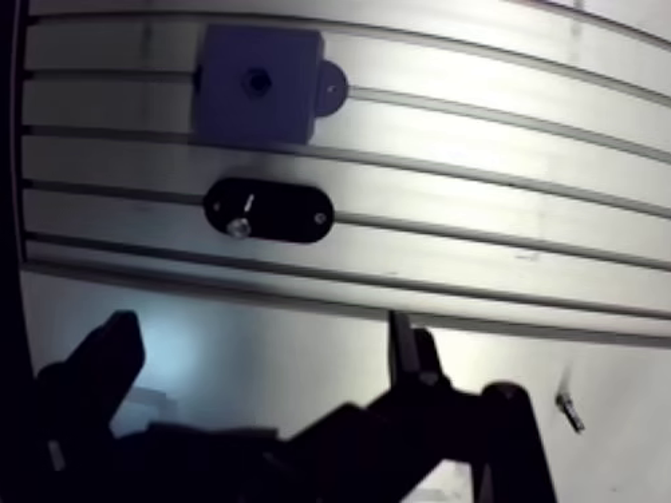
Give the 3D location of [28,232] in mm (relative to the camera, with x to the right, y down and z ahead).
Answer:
(-292, -20, 426)

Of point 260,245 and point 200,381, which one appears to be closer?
point 260,245

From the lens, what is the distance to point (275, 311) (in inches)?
16.94

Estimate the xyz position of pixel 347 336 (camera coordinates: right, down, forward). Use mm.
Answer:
(10, 73, 436)

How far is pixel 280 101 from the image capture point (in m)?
0.319

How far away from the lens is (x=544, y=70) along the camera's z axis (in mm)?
377

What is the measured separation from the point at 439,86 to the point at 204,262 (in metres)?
0.242

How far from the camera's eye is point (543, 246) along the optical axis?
0.422 meters

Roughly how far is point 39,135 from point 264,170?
21.4 cm

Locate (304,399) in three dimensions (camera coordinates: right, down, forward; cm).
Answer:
(-2.9, 13.5, 45.7)

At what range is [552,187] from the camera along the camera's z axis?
40.8cm

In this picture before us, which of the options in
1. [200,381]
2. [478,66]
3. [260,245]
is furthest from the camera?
[200,381]

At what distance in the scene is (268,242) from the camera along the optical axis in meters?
0.421

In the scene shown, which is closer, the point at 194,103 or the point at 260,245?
the point at 194,103

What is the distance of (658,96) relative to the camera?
375mm

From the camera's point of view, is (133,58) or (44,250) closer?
(133,58)

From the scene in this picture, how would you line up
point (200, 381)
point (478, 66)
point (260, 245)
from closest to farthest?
point (478, 66) → point (260, 245) → point (200, 381)

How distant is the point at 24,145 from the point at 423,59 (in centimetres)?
35.5

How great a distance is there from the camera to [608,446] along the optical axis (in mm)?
465

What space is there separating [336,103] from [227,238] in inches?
5.62

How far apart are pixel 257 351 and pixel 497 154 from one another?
0.263 meters

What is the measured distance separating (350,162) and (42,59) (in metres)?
0.289

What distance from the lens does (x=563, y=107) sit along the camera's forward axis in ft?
1.240
